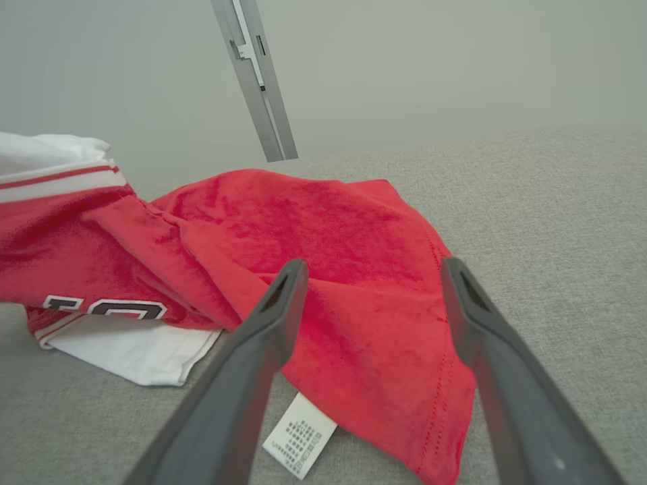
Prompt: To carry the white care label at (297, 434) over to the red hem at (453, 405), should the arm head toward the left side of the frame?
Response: No

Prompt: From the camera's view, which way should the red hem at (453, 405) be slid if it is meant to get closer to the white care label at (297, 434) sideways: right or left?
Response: Left

